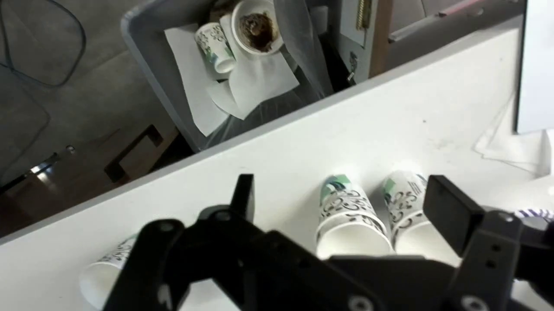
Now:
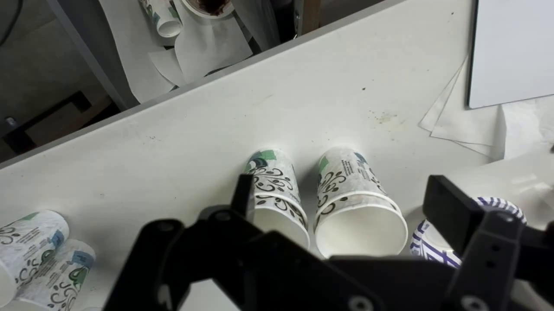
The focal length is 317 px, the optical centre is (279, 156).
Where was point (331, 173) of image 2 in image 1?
[401, 193]
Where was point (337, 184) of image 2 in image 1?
[409, 202]
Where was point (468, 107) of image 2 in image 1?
[516, 132]
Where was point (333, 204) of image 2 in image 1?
[410, 219]
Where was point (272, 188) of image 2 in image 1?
[357, 207]
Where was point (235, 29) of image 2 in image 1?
[282, 62]
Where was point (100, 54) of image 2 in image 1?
[171, 92]
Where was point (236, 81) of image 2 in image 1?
[316, 120]
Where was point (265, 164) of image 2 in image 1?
[343, 187]
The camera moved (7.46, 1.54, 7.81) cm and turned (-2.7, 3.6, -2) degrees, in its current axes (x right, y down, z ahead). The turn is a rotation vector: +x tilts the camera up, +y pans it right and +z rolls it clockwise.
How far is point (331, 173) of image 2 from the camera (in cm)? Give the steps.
In image 1: (401, 193)
Lens distortion: small
Without the rotation = (401, 193) rotated by (2.7, -3.6, 2) degrees = (377, 181)
Parallax in x = 377 - 331 = 46 px
Pixels from centre = 377 - 279 = 98 px
Depth = (focal length × move right - pixels from centre × move ahead) / parallax = (317 × 7.46 - 98 × 7.81) / 46 = (2364.82 - 765.38) / 46 = 1599.44 / 46 = 34.8 cm
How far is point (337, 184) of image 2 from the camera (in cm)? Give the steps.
In image 1: (409, 202)
Lens distortion: small
Without the rotation = (409, 202) rotated by (2.7, -3.6, 2) degrees = (384, 190)
Parallax in x = 384 - 337 = 47 px
Pixels from centre = 384 - 279 = 105 px
Depth = (focal length × move right - pixels from centre × move ahead) / parallax = (317 × 7.46 - 105 × 7.81) / 47 = (2364.82 - 820.05) / 47 = 1544.77 / 47 = 32.9 cm
